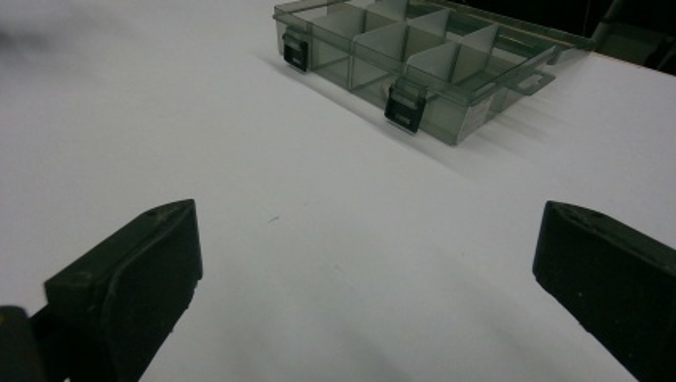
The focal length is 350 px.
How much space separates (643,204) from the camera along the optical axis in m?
0.20

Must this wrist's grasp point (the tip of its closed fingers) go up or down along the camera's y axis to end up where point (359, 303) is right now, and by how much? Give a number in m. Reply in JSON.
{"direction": "down", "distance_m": 0.041}

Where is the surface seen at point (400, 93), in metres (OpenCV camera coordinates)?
(0.041, -0.063, 0.225)

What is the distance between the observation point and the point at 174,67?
293 millimetres

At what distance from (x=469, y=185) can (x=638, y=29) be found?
5.073ft

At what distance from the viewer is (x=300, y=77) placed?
0.29m

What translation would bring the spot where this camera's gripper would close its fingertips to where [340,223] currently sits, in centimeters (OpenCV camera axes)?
(-0.7, 1.0, 6.5)

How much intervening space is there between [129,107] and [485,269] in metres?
0.25

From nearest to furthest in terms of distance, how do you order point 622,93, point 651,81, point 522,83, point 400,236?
point 400,236 → point 522,83 → point 622,93 → point 651,81

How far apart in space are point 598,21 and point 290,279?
1.68 meters

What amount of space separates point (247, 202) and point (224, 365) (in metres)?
0.08

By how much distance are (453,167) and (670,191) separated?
0.13 m

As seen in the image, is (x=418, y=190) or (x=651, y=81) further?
(x=651, y=81)

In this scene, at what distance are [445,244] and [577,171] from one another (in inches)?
4.62

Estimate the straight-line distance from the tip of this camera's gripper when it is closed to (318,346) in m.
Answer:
0.06

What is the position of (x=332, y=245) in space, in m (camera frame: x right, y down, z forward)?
(-0.002, 0.027, 0.167)

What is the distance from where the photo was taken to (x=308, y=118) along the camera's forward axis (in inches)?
9.73

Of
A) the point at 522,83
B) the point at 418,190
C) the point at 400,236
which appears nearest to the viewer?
the point at 400,236

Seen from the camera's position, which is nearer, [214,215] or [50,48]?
[214,215]

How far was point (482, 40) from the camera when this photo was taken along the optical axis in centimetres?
28.1

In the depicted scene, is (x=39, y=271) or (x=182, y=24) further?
(x=182, y=24)

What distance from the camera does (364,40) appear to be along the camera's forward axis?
254 mm

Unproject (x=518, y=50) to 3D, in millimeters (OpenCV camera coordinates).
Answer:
(152, -118, 288)

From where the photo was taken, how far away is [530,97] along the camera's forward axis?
0.937 ft

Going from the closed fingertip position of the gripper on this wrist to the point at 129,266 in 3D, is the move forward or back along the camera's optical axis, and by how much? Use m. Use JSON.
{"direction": "back", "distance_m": 0.053}

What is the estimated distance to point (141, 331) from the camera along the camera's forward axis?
0.06m

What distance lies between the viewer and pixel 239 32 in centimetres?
35.8
